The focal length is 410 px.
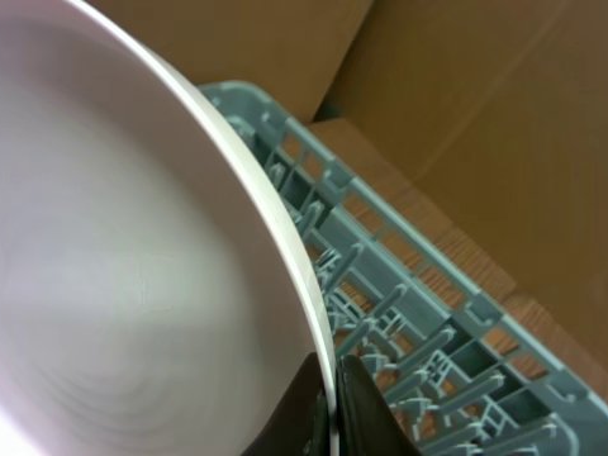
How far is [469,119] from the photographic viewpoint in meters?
0.534

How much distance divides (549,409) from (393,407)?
146 millimetres

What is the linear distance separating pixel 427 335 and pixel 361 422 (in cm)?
36.9

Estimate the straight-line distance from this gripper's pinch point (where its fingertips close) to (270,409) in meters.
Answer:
0.028

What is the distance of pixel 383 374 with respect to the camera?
1.209ft

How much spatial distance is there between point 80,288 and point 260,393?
0.064 meters

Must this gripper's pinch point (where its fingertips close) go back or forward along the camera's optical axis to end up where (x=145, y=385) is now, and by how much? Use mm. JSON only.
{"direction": "forward", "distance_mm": 38}

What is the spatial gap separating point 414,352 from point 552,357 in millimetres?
121

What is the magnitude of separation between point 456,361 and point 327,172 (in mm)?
228

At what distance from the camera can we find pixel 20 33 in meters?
0.097

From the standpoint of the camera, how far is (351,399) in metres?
0.070

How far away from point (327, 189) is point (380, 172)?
21.1cm

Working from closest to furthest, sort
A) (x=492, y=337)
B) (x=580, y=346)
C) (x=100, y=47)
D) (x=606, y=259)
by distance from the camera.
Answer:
(x=100, y=47)
(x=492, y=337)
(x=606, y=259)
(x=580, y=346)

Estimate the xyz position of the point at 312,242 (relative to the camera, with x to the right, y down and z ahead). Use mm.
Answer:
(10, 16, 443)

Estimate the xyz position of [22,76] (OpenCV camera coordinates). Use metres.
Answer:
(-0.069, -0.037, 0.104)

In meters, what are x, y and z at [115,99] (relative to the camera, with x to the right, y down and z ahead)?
(-0.044, -0.030, 0.099)

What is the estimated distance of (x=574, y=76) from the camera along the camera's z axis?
1.433 ft

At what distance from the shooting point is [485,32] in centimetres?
48.1

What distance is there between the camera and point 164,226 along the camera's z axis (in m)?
0.110

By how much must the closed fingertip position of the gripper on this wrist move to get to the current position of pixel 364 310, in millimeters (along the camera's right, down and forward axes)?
(55, 49, 315)

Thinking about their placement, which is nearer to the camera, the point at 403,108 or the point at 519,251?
the point at 519,251

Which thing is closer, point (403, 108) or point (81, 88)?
point (81, 88)

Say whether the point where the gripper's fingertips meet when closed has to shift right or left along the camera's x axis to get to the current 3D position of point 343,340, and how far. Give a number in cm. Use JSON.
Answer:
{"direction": "right", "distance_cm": 3.1}

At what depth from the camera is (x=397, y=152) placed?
2.034 feet

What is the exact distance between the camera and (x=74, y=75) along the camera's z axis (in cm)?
10.0

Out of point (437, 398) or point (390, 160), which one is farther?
point (390, 160)

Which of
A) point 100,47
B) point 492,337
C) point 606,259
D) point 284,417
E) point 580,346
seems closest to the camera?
point 284,417
